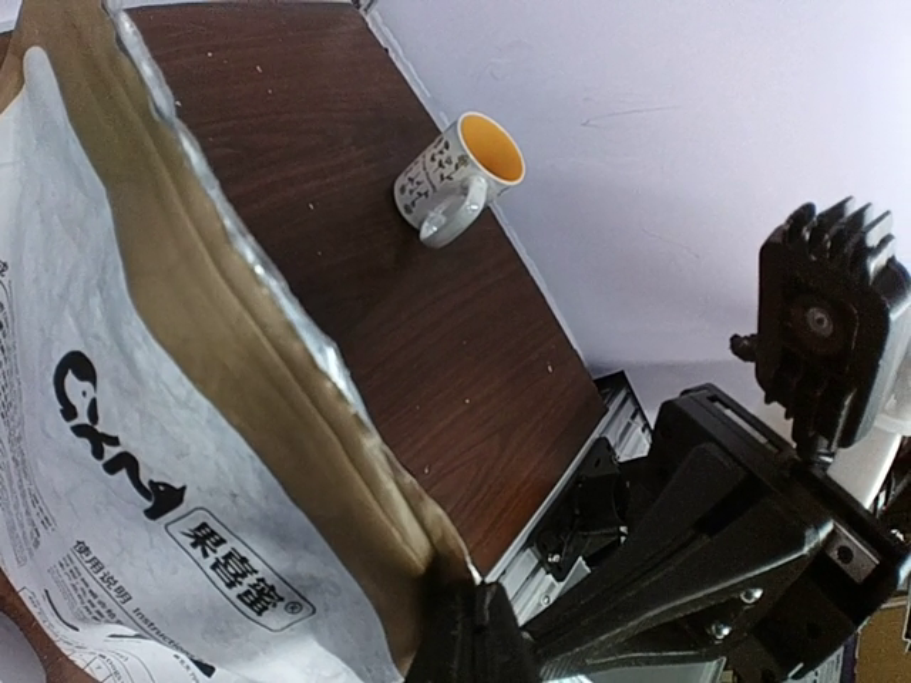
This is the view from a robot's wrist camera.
Query: In gripper-forward terms, how far away is the white mug at x=473, y=162 from the tips?
Result: 38.4 centimeters
Query: Wrist camera view: which way, up or down, to aim the gripper at the white mug at x=473, y=162?
Result: up
